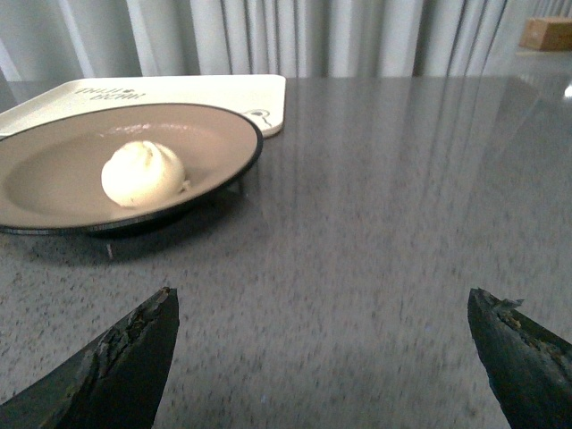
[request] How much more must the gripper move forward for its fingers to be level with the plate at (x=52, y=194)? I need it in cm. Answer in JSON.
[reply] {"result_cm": 17.0}
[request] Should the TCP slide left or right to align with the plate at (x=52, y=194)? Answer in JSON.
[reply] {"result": "left"}
